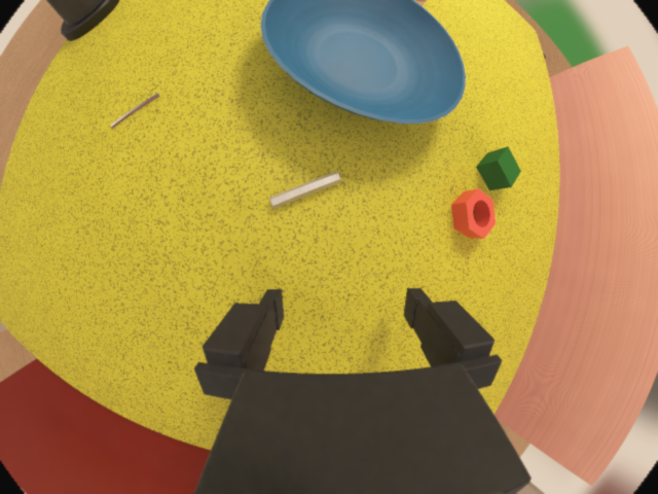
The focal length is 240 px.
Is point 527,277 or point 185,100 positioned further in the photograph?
point 527,277

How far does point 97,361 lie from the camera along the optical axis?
0.133 meters

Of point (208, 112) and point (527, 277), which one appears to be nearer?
point (208, 112)

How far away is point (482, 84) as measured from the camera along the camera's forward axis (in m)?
0.206

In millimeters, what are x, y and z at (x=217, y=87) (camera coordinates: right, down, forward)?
(-87, -125, 149)

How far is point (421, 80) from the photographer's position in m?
0.173

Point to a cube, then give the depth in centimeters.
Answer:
(499,169), 18.0 centimeters

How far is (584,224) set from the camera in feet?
0.954

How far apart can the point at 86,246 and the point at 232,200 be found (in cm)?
14.0

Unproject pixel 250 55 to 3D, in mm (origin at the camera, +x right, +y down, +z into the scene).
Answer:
(-66, -160, 152)

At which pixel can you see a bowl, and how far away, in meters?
[368,56], 0.170 meters

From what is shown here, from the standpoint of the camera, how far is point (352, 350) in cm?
18.5

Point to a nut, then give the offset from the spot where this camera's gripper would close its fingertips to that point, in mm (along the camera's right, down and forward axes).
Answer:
(480, 210), offset (132, -73, 35)

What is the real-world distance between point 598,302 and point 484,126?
15.10 inches

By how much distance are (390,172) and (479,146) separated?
119mm

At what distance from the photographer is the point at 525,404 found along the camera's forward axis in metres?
0.297

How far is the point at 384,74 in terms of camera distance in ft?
0.570

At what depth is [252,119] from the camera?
0.157 m

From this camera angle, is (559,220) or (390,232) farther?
(559,220)

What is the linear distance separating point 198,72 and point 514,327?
1.415 feet
